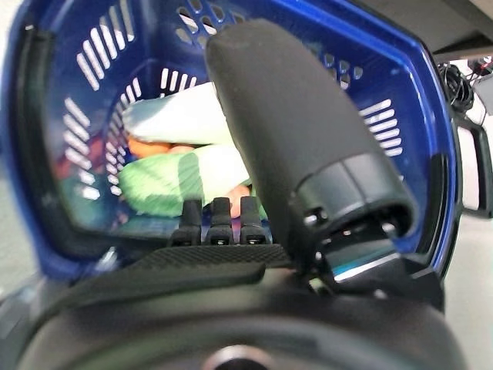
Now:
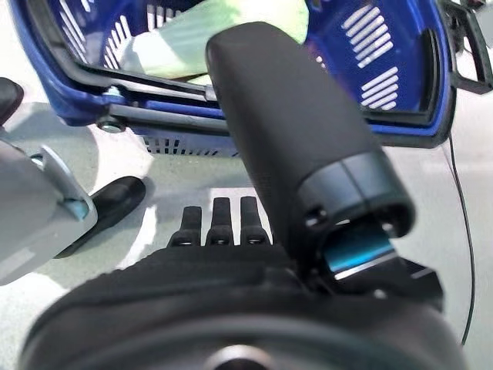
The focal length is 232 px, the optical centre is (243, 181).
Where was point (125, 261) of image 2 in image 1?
hidden
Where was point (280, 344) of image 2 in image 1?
on the gripper
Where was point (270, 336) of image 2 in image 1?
on the gripper
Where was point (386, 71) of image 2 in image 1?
hidden
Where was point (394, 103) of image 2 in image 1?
hidden
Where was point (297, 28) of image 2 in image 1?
hidden
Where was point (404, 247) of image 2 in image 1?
hidden
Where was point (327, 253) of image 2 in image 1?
on the gripper
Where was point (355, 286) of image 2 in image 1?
on the gripper
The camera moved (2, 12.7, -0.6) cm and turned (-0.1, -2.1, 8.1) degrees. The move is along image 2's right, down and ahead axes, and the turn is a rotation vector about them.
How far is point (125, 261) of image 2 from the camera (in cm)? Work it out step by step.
In image 1: hidden, so can't triangulate
Depth by eye ≈ 46.4 cm
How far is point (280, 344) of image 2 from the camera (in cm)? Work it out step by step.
In image 1: it moves with the camera, so can't triangulate
Depth by eye ≈ 4.5 cm
